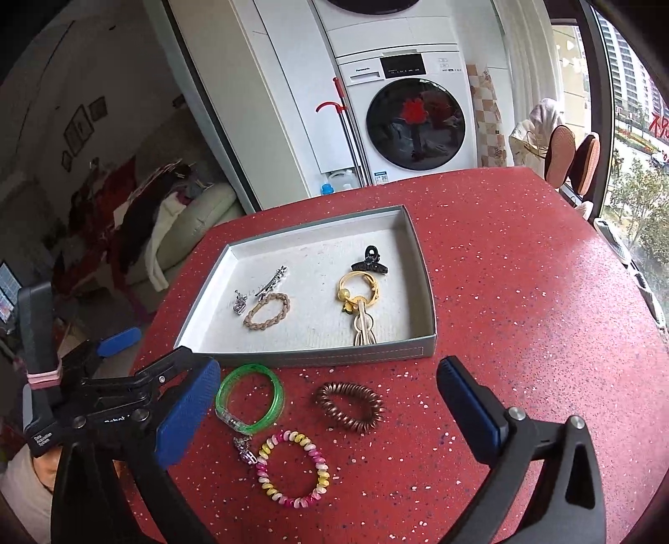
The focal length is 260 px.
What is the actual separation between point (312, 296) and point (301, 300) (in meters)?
0.014

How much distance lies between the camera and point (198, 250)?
526 millimetres

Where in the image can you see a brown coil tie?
(350, 406)

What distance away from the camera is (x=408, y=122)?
1002mm

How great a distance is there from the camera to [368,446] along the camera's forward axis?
0.175 m

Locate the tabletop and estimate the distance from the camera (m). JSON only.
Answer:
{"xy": [523, 293], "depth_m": 0.217}

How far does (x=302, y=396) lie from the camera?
0.224 m

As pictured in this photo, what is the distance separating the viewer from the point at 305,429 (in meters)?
0.200

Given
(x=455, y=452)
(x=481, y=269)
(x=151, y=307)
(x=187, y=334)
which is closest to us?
(x=455, y=452)

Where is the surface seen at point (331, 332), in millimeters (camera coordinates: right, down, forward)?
(4, 48, 261)

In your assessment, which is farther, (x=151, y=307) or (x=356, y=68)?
(x=151, y=307)

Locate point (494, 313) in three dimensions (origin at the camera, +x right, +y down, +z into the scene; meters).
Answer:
(0.166, 0.028, 0.217)

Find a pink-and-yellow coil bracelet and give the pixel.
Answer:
(293, 469)

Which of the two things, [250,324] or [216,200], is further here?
[216,200]

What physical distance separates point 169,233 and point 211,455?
1025 millimetres

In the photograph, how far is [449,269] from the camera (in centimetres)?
27.5

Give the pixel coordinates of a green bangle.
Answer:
(250, 398)

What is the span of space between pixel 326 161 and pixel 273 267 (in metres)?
1.121

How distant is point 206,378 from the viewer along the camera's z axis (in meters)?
0.092

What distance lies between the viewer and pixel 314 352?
0.214 metres

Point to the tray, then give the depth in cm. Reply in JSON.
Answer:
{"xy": [335, 356], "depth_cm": 21.7}

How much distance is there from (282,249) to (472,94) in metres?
1.266
